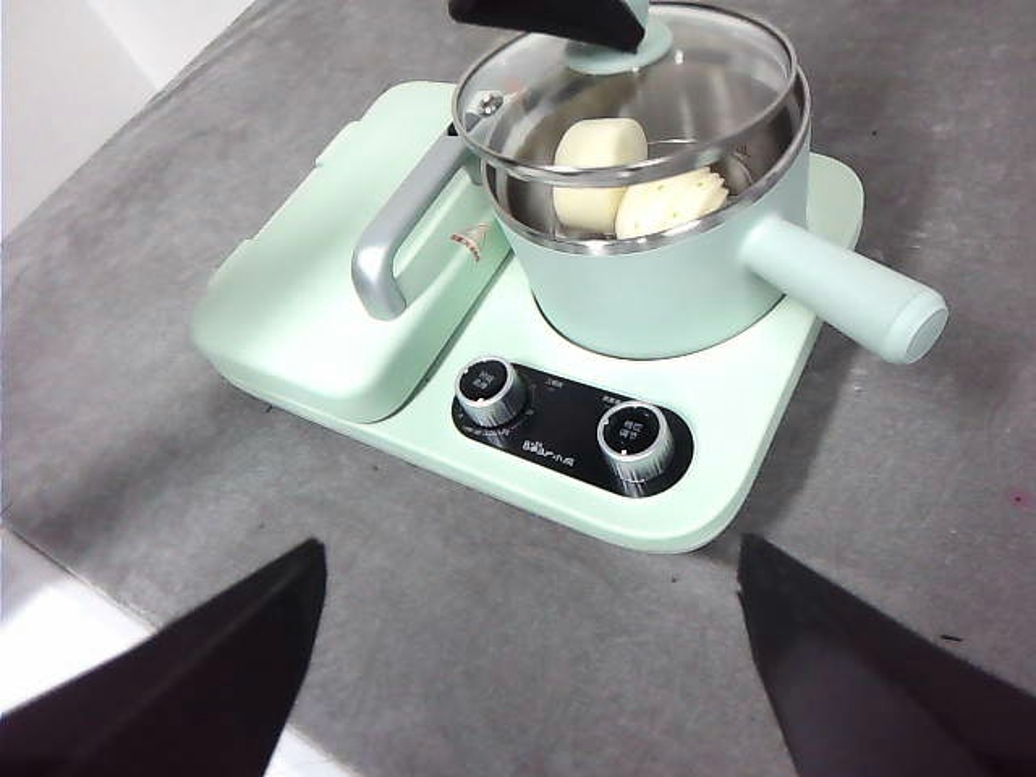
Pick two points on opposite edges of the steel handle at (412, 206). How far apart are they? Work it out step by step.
Physical span ≈ 11.0 cm
Endpoints: (365, 307), (447, 135)
Span in pixels = √((447 - 365)² + (307 - 135)²) = 191 px
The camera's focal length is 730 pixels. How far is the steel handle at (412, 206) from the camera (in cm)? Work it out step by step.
Depth = focal length · physical span / span in pixels = 730 · 11.0 / 191 = 42.0 cm
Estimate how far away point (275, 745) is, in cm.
10.6
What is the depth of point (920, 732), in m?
0.07
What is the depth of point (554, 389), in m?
0.38
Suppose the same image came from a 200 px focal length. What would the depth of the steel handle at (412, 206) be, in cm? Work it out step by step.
Depth = focal length · physical span / span in pixels = 200 · 11.0 / 191 = 11.5 cm
